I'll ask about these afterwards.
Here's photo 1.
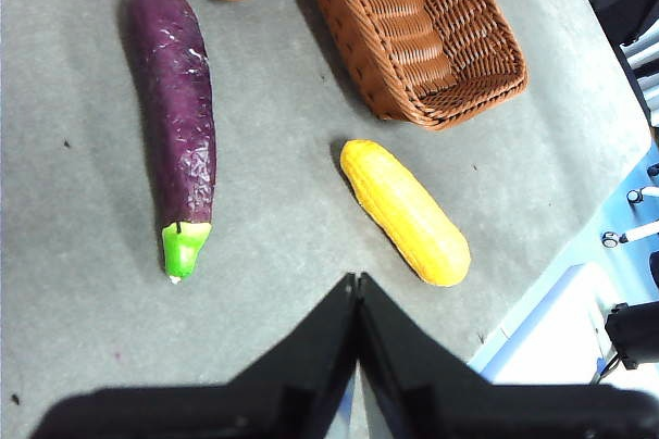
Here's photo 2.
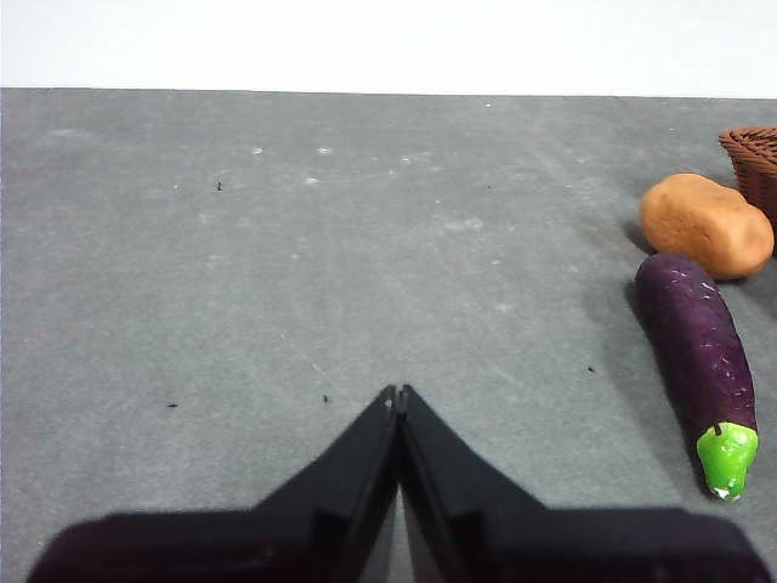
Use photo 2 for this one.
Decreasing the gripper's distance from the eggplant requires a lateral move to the right.
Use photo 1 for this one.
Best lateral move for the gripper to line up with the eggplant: left.
